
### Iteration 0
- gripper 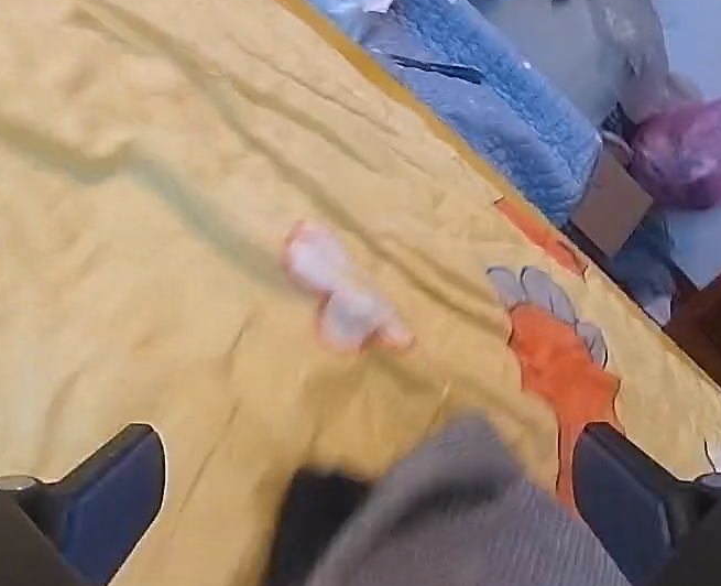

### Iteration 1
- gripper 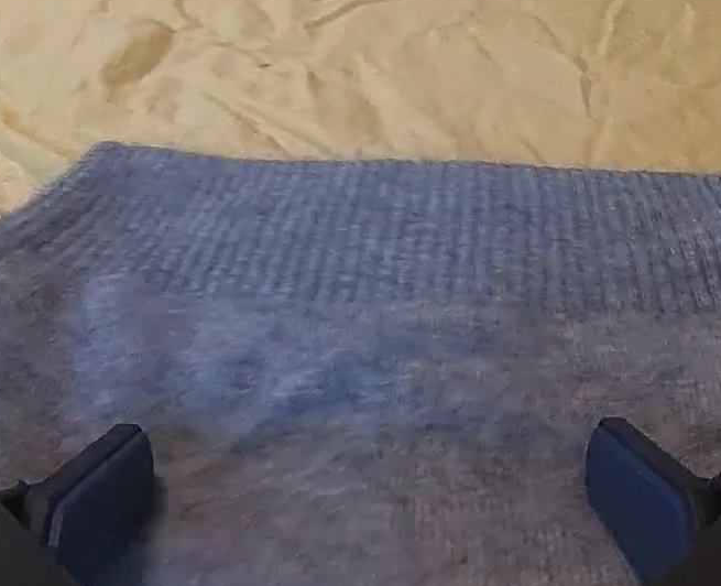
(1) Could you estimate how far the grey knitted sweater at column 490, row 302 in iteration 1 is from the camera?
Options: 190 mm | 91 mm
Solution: 190 mm
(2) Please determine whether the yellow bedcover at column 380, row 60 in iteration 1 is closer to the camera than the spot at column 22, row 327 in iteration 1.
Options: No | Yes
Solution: No
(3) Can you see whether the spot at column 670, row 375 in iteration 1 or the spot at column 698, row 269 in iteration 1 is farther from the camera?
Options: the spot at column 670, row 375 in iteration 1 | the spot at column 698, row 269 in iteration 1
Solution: the spot at column 698, row 269 in iteration 1
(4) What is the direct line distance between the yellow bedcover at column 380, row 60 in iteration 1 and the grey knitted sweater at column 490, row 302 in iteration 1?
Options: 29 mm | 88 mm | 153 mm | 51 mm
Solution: 153 mm
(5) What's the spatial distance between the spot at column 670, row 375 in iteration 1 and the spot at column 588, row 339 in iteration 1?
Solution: 21 mm
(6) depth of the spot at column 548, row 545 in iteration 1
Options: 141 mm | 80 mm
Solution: 141 mm
